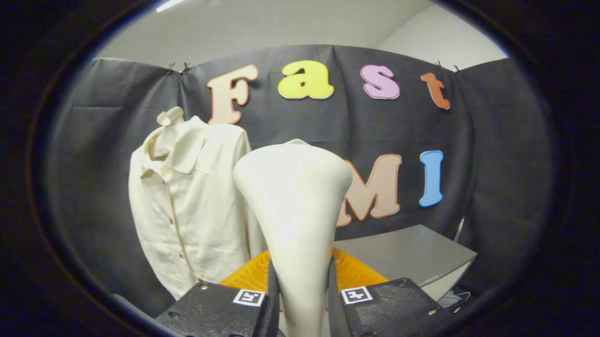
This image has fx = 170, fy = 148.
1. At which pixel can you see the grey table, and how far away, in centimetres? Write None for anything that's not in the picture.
(411, 252), 33 centimeters
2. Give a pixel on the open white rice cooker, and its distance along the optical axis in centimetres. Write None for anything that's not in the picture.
None
